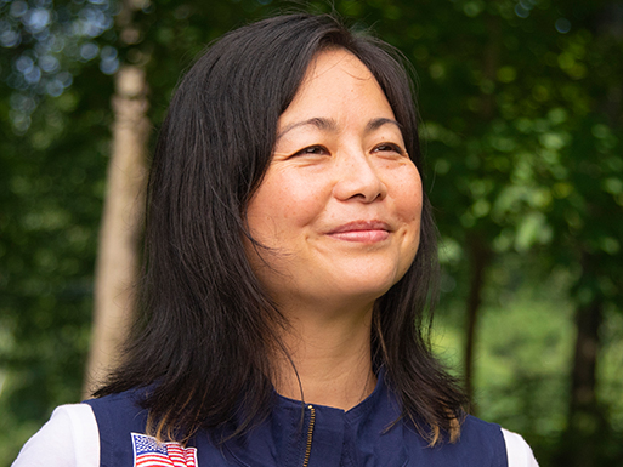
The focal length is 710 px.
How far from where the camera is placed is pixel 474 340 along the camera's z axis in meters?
4.74

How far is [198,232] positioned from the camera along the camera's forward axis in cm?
147

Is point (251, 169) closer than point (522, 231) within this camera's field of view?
Yes

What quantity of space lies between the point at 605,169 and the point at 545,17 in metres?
1.58

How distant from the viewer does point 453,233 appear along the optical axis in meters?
4.47

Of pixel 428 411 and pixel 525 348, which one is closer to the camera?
pixel 428 411

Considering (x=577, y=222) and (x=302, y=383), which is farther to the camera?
(x=577, y=222)

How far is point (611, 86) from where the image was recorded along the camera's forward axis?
508cm

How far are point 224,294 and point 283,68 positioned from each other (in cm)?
48

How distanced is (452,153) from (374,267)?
2.73 meters

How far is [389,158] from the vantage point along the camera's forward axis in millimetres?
1513

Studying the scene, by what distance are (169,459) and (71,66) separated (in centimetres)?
467

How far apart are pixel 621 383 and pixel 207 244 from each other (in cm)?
886

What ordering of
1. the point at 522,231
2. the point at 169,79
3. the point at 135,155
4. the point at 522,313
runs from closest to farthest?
the point at 522,231
the point at 169,79
the point at 135,155
the point at 522,313

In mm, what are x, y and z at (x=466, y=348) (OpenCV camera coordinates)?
(1035, 768, 4719)

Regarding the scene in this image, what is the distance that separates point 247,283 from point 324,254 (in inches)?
6.9

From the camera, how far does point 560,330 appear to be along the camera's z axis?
84.3 feet

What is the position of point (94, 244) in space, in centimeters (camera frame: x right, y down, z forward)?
(-320, 16, 1040)

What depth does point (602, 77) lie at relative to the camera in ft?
16.4

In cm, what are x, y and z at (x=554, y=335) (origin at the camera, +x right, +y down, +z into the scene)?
(859, 361, 2508)

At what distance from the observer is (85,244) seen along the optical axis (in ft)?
34.2

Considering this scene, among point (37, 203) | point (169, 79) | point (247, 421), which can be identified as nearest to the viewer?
point (247, 421)

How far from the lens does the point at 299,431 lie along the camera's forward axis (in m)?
1.37
